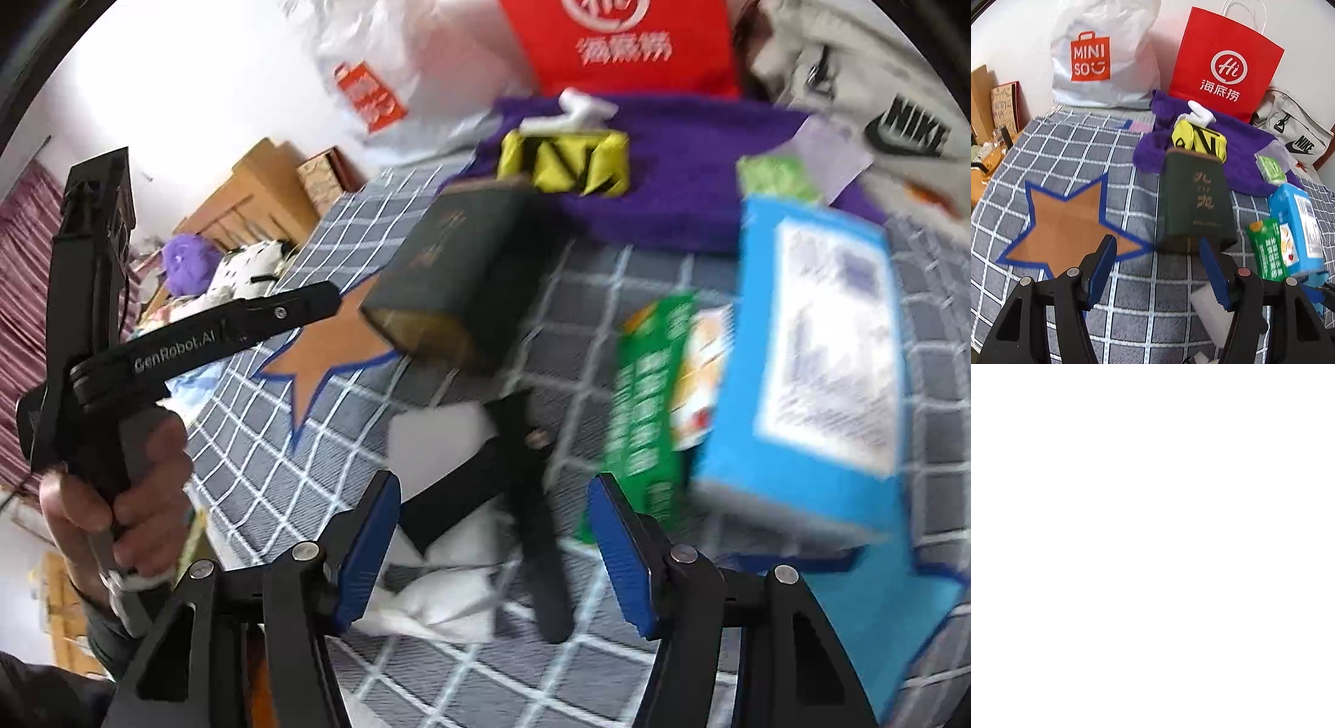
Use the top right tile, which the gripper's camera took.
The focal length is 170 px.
Prompt: Find the depth of the green tissue pack near (1272, 168). Report lengths in m. Tell me briefly.
Response: The camera sees the green tissue pack near (1272, 168) at a depth of 0.294 meters.

Prompt: please estimate depth for the blue box near (1298, 226)
Report lengths in m. Tell me briefly.
Response: The blue box near (1298, 226) lies at roughly 0.183 meters from the camera.

Prompt: Let me know the depth of the Miniso bag near (1102, 56). Report lengths in m. Tell me briefly.
Response: The Miniso bag near (1102, 56) is at a depth of 0.233 meters.

